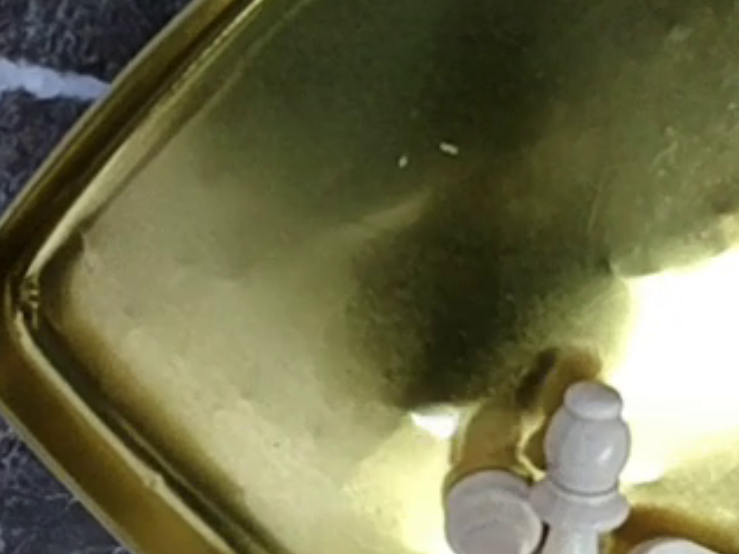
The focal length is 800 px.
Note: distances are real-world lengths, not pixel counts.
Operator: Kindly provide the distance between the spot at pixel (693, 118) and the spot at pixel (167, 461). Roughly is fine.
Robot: about 10 cm
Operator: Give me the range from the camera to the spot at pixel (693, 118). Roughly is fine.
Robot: about 10 cm
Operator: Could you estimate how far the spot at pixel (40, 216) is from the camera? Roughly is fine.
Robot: about 12 cm
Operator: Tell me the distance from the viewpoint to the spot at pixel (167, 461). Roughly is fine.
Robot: about 13 cm
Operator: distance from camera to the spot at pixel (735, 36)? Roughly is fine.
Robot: about 10 cm
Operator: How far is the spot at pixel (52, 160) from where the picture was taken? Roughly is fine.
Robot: about 10 cm
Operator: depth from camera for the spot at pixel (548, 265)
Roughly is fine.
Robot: about 11 cm
